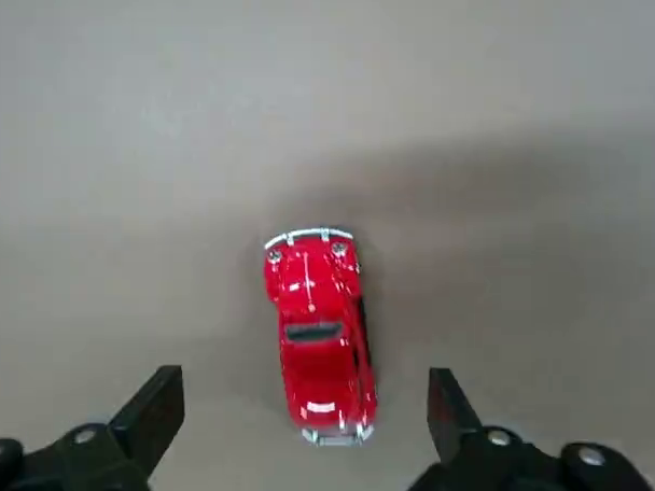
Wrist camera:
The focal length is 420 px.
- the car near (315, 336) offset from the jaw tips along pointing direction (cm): 3.1
